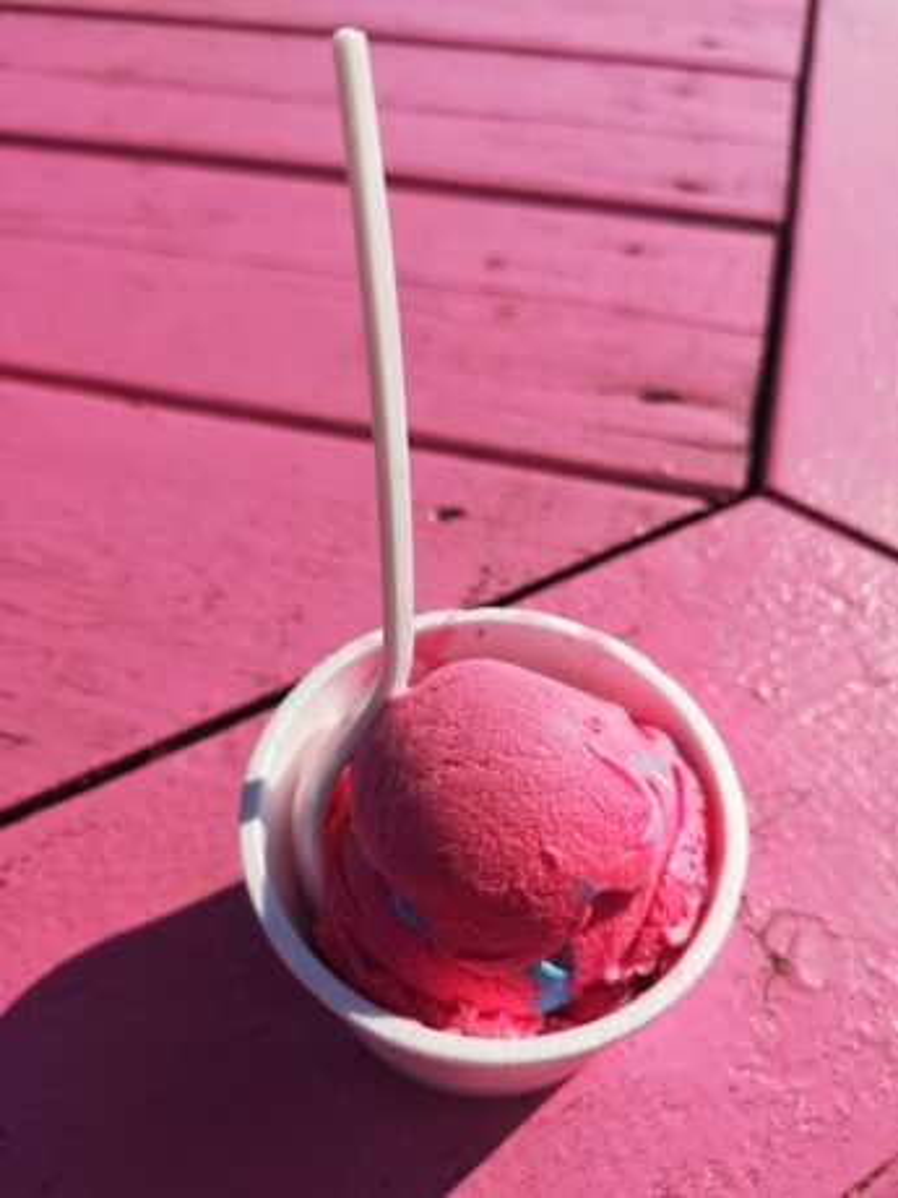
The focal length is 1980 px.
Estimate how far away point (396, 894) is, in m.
0.360
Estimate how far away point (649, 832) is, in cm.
36.1
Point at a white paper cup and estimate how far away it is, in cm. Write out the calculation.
Pixel: (563, 665)
Edge pixels: (272, 936), (709, 722)
Size in the image = √((709 − 272)² + (936 − 722)²) = 487 px
True size ≈ 9.3 cm
Distance from the camera = focal length × true size / size in the image = 1980 × 9.3 / 487 = 37.8 cm
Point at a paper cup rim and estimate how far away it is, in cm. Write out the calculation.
Pixel: (485, 1045)
Edge pixels: (251, 894), (745, 852)
Size in the image = √((745 − 251)² + (894 − 852)²) = 496 px
True size ≈ 8.8 cm
Distance from the camera = focal length × true size / size in the image = 1980 × 8.8 / 496 = 35.1 cm
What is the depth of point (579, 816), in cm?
34.9
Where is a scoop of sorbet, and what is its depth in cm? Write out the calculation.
Pixel: (508, 852)
Edge pixels: (326, 899), (701, 811)
Size in the image = √((701 − 326)² + (899 − 811)²) = 385 px
True size ≈ 6.9 cm
Distance from the camera = focal length × true size / size in the image = 1980 × 6.9 / 385 = 35.5 cm
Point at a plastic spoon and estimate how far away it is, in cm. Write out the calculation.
Pixel: (389, 444)
Edge pixels: (318, 905), (365, 37)
Size in the image = √((365 − 318)² + (905 − 37)²) = 869 px
True size ≈ 14.2 cm
Distance from the camera = focal length × true size / size in the image = 1980 × 14.2 / 869 = 32.4 cm
